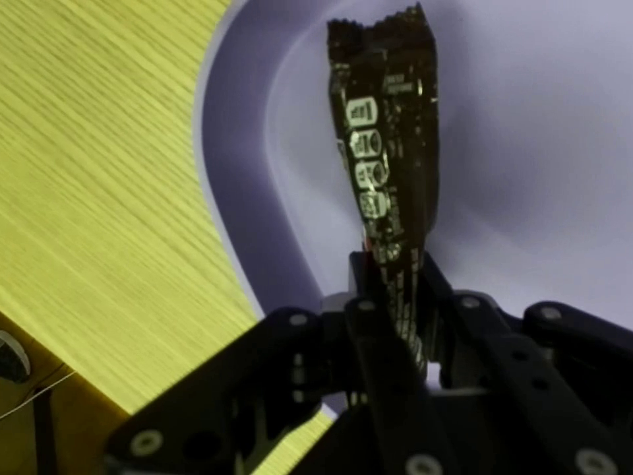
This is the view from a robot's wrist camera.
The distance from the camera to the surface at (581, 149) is 161 mm.
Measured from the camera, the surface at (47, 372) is 1292 mm away.
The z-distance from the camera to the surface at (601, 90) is 154 mm.
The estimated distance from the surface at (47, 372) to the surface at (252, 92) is 1389 mm.
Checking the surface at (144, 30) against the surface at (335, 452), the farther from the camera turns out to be the surface at (144, 30).
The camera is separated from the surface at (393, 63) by 121 mm.
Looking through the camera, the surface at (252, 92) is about 172 mm away.
